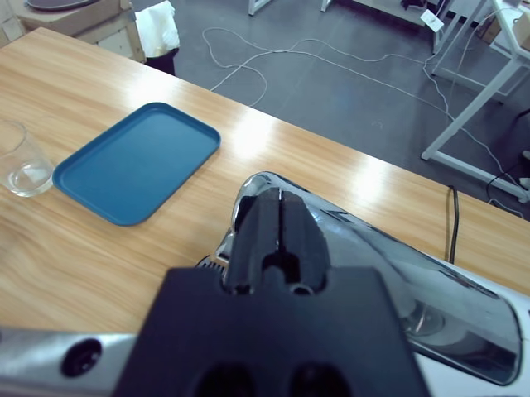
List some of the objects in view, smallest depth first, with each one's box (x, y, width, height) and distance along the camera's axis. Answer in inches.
1. clear glass cup: [0, 121, 53, 76], 13.8 in
2. blue tray: [53, 103, 167, 123], 15.5 in
3. cardboard box: [9, 0, 123, 36], 33.0 in
4. wooden crate: [0, 0, 145, 62], 37.6 in
5. white plastic bag: [135, 0, 45, 58], 50.9 in
6. black trash bin: [145, 48, 34, 28], 55.0 in
7. cardboard box: [476, 17, 26, 27], 108.9 in

